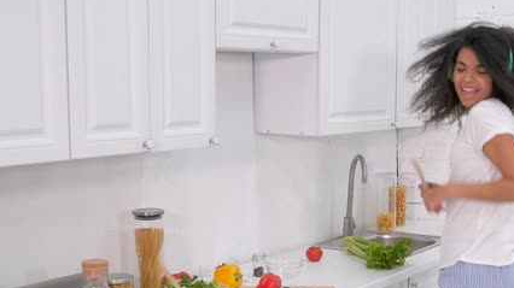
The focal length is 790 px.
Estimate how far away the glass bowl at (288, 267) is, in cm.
284.2
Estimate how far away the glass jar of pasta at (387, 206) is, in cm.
377.9
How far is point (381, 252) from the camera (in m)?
2.984
